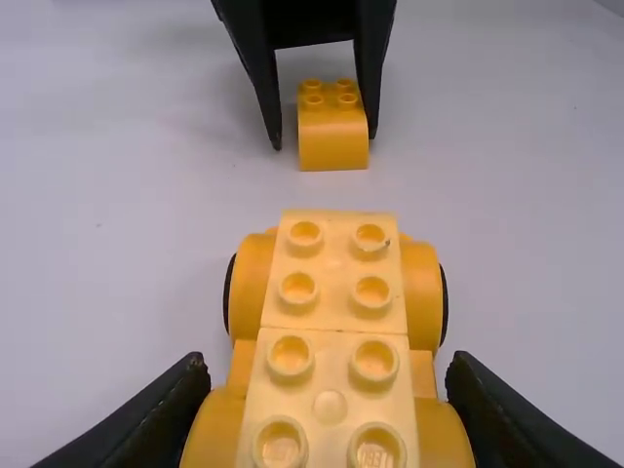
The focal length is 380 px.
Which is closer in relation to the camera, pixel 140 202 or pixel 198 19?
pixel 140 202

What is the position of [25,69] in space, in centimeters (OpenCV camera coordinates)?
(-19.5, -11.1, 25.0)

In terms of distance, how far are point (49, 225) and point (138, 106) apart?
3.78 inches

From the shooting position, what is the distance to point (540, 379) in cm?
11.3

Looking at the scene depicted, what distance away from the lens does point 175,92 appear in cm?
23.0

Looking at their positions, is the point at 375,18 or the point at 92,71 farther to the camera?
the point at 92,71

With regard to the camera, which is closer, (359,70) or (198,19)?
(359,70)

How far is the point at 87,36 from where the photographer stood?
289 mm

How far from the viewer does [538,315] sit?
0.128 metres

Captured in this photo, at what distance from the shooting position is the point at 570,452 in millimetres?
55

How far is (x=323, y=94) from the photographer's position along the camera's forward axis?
0.188 meters

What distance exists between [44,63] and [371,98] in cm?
23.3

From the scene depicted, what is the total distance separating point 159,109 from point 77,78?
0.247ft

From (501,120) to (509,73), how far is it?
0.208 feet

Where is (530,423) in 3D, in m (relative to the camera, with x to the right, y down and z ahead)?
(0.035, 0.031, 0.062)

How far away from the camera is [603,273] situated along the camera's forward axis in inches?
5.52

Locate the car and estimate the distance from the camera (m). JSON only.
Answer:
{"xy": [333, 278], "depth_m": 0.088}

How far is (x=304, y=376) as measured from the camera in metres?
0.072
